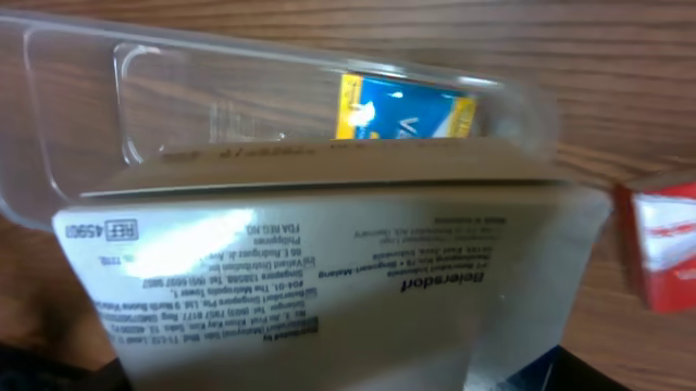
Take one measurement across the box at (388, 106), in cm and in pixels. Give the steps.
Real span ≈ 8.4 cm
Opposite edges: (338, 106), (475, 106)
Apparent span = 475 − 338 = 137 px
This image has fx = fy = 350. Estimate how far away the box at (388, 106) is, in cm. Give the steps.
Distance = focal length × real span / apparent span = 350 × 8.4 / 137 = 21.5 cm
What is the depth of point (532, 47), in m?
0.222
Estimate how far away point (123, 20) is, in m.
0.277
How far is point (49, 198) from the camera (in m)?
0.361
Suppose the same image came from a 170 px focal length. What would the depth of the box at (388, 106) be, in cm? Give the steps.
Distance = focal length × real span / apparent span = 170 × 8.4 / 137 = 10.4 cm
